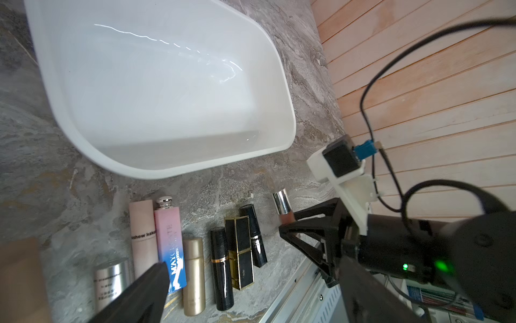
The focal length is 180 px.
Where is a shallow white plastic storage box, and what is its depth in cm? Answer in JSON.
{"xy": [289, 108], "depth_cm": 25.6}
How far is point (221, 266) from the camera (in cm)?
19.4
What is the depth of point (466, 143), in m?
0.45
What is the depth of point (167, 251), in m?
0.16
